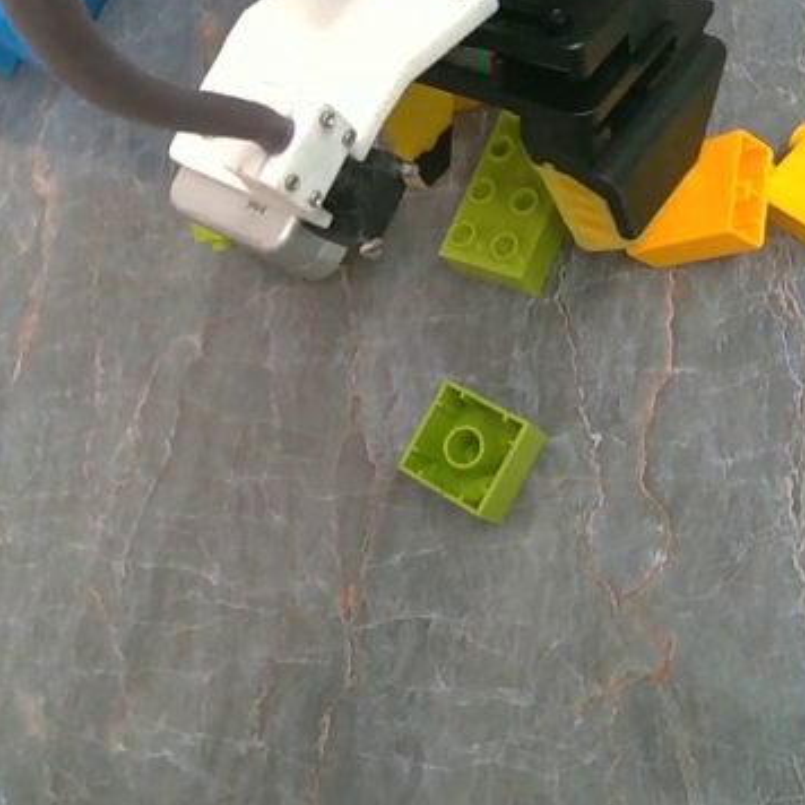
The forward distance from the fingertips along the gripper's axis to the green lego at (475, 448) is 6.4 in.
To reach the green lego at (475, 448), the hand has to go right.
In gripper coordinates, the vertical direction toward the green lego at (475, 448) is down.
